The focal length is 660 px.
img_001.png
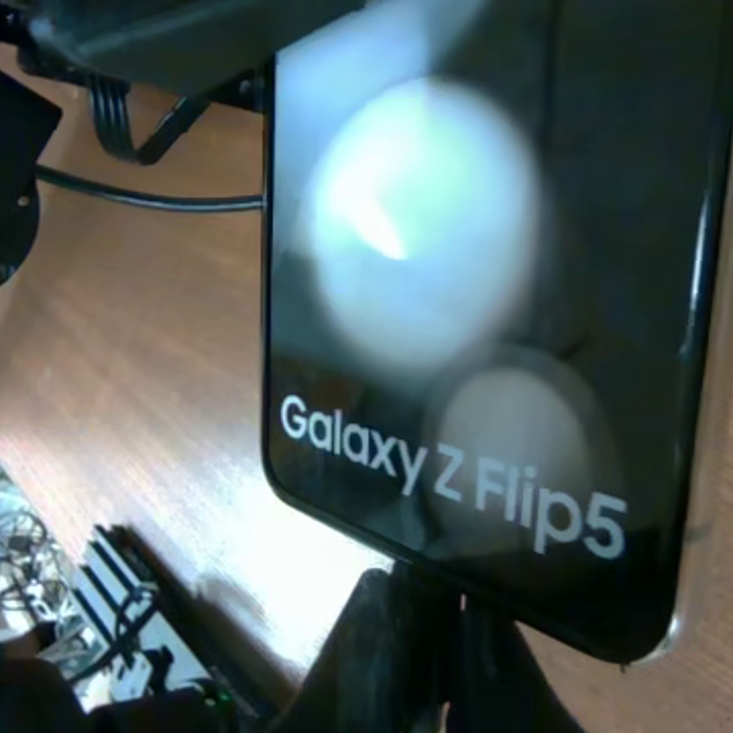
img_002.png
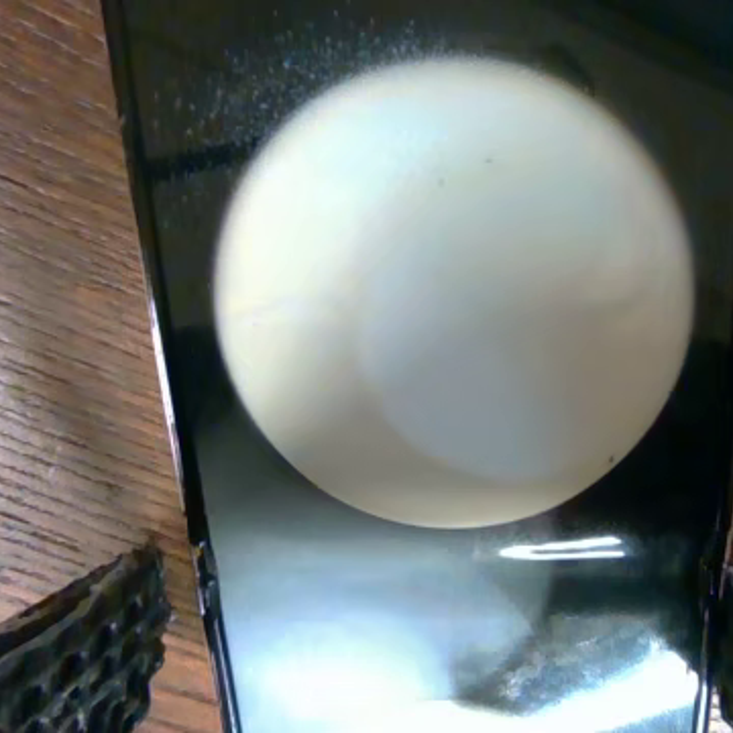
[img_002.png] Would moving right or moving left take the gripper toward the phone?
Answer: right
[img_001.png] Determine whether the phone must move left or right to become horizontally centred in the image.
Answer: left
